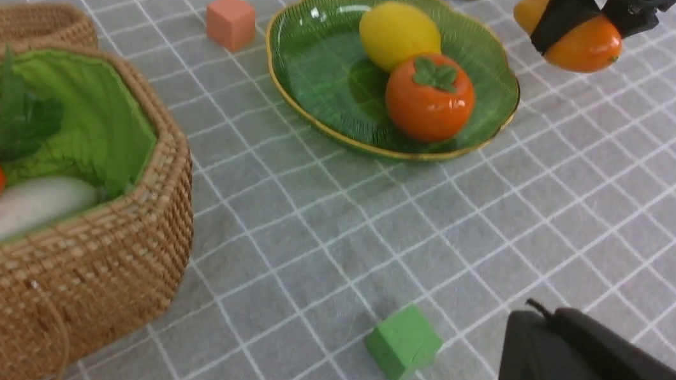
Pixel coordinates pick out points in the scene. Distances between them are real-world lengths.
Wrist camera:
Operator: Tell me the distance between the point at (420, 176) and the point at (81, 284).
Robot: 33.5 cm.
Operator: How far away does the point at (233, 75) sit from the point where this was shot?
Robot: 60.8 cm.
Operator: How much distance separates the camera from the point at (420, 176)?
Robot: 56.3 cm.
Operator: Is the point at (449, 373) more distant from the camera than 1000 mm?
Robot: No.
